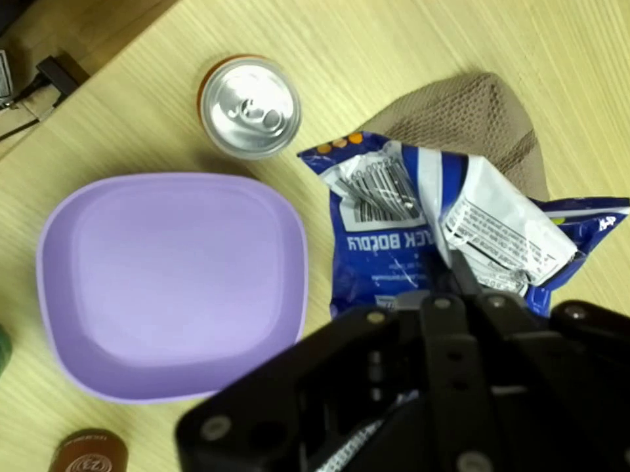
> I want to know how far point (365,160) is from the camera. A rough figure will do.
17 centimetres
> quick q: point (149,338) under 90 centimetres from the cam? Return a boolean.
true
> What's the z-distance of the purple plate near (173,282) from the camera? A rough figure will do.
39 centimetres
